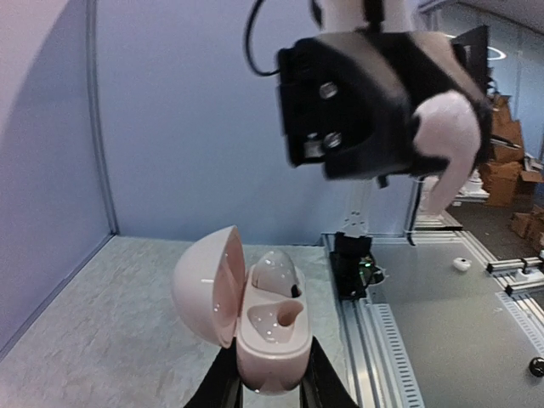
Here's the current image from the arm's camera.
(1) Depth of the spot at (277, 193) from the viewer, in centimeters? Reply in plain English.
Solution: The spot at (277, 193) is at a depth of 87.6 centimeters.
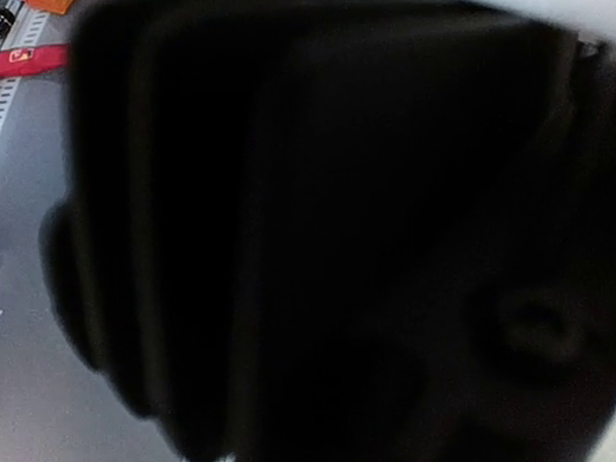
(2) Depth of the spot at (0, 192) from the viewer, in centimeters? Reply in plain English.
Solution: The spot at (0, 192) is at a depth of 49.0 centimeters.
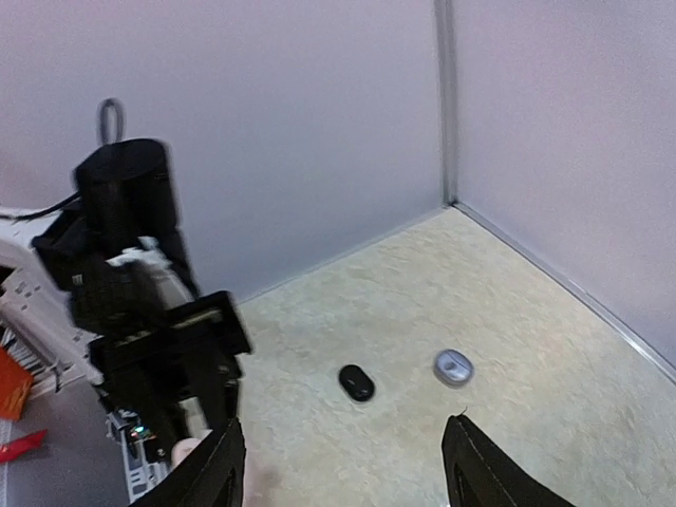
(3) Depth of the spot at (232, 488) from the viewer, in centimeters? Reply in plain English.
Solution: The spot at (232, 488) is at a depth of 8.0 centimeters.
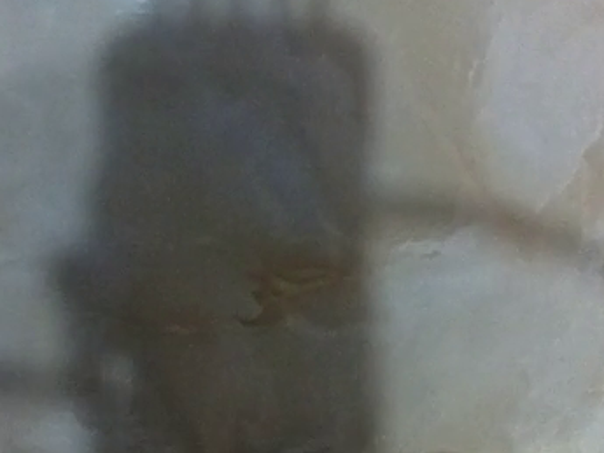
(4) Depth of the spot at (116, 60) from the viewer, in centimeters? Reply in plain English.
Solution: The spot at (116, 60) is at a depth of 7.3 centimeters.
